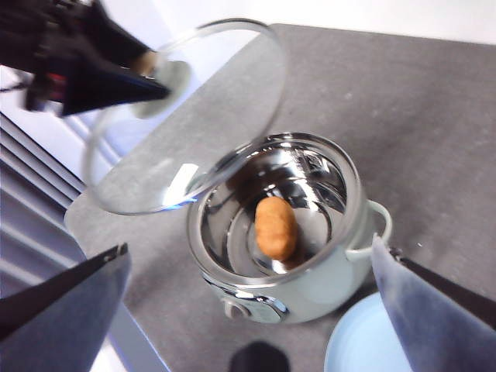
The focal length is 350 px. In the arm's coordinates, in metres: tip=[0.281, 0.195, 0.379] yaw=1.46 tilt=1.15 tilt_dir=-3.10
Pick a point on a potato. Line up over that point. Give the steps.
Potato: at (276, 228)
Where the gripper would land: below the picture
Error right in the picture ≈ -0.051 m
Error up in the picture ≈ 0.201 m
Picture right, in the arm's axes = (cos(yaw), sin(yaw)) = (cos(1.46), sin(1.46)) = (0.111, 0.994)
Picture up, in the arm's axes = (-sin(yaw), cos(yaw)) = (-0.994, 0.111)
Move = error right × picture right + error up × picture up = -0.051 × (0.111, 0.994) + 0.201 × (-0.994, 0.111) = (-0.205, -0.028) m
Goal = tip + move = (0.281, 0.195) + (-0.205, -0.028) = (0.076, 0.167) m
Distance to move = √((-0.205)² + (-0.028)²) = 0.207 m
Lined up before the move (within 0.02 m)? 0.207 ≥ 0.02, so no
